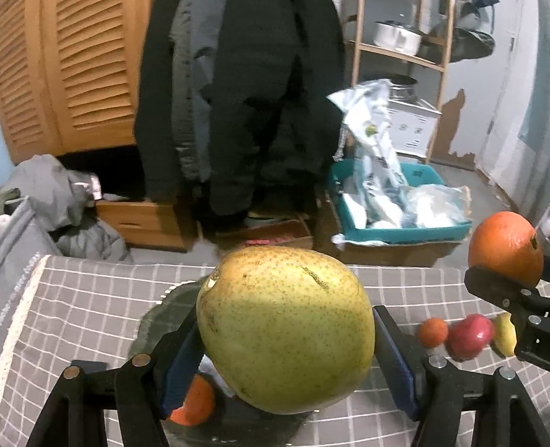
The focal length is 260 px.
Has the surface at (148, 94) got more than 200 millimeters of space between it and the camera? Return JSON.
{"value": true}
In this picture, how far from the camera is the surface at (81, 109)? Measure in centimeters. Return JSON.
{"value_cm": 55.0}
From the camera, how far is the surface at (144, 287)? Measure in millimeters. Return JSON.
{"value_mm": 376}
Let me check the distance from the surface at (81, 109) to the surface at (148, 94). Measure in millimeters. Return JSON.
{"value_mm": 289}
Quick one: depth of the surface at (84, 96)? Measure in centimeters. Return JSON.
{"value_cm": 52.6}
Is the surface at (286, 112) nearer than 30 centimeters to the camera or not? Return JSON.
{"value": false}
